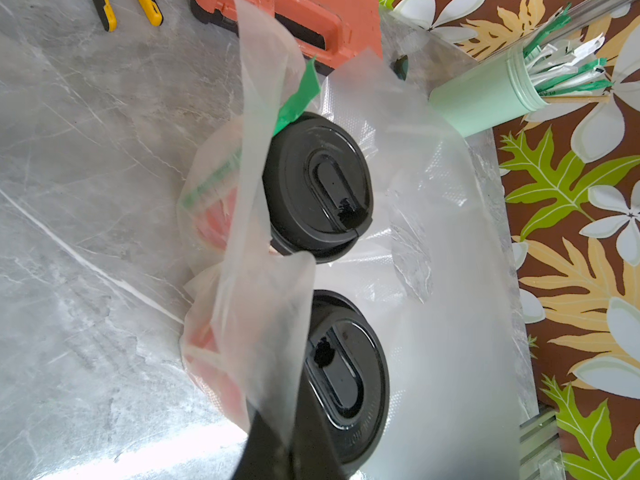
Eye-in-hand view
(1) how should the end effector move to reach the black lid at pixel 315,176, relative to itself
A) right: 0.7 in, up: 0.8 in, forward: 4.1 in
B) right: 0.7 in, down: 0.8 in, forward: 4.1 in
Solution: A
